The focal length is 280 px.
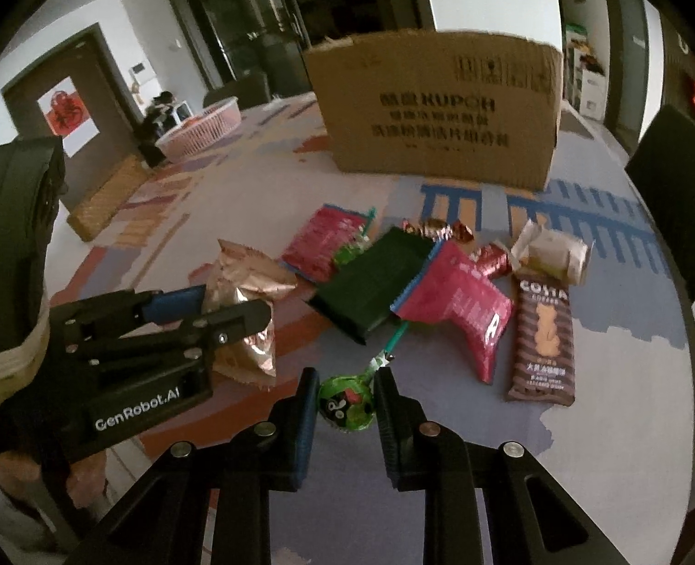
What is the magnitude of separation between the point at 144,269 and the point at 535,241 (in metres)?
0.438

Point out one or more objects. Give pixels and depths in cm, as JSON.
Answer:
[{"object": "brown wrapper", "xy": [544, 336], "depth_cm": 14.2}, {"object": "green-wrapped lollipop", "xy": [347, 402], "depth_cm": 10.5}]

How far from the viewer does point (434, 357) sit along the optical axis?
0.538 ft

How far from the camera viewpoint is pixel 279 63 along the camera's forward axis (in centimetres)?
139.3

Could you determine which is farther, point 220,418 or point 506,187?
point 506,187

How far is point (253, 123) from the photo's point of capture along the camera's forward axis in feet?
1.979

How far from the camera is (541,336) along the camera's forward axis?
0.143m

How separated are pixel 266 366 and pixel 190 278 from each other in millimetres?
177

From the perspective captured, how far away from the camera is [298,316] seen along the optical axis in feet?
0.678

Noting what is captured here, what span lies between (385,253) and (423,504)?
15.6 cm

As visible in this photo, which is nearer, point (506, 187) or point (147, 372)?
point (147, 372)

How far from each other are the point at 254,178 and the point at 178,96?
7.284 feet

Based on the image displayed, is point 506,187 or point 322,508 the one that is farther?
point 506,187

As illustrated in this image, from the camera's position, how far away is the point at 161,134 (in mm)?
1740

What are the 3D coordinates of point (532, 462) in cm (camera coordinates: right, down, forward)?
(4.8, 4.6, 5.1)

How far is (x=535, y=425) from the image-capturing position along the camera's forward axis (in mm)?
121

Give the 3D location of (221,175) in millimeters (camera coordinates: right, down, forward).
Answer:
(-212, -184, 424)

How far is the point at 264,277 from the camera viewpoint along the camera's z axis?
15.5 centimetres
